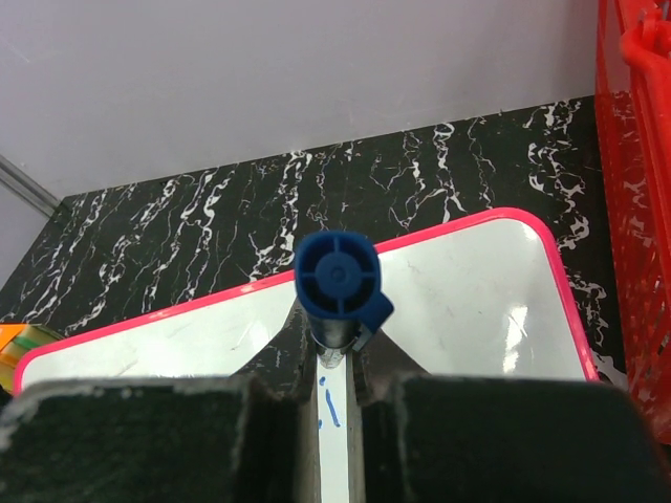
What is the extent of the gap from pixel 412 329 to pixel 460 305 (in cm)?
3.0

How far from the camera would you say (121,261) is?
0.613m

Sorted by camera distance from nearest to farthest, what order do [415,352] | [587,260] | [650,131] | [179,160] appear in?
[650,131] → [415,352] → [587,260] → [179,160]

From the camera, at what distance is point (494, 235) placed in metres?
0.224

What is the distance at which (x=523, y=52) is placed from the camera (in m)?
0.472

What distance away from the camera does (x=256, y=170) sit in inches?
25.03

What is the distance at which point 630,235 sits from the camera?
0.931 ft

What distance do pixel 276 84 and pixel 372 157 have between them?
6.34 inches

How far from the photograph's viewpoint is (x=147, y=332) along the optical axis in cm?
26.5

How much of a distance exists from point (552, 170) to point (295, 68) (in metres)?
0.334

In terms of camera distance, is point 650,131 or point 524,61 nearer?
point 650,131

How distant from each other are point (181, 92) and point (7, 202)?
428mm

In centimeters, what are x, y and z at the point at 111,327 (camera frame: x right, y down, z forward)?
(-15.1, 4.7, 27.0)

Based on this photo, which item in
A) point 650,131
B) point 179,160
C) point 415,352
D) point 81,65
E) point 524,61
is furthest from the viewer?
point 179,160

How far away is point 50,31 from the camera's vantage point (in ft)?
1.689

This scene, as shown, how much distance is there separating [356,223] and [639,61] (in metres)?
0.347

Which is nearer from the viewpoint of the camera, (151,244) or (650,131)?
(650,131)

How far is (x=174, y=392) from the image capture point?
1.36 inches

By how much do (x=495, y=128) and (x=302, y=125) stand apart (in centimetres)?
26.4

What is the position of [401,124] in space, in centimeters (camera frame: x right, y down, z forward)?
(8.6, -18.4, 57.2)

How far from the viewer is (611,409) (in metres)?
0.034

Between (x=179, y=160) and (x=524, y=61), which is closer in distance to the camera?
(x=524, y=61)

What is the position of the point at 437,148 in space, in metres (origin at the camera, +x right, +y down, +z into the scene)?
(0.128, -0.141, 0.536)
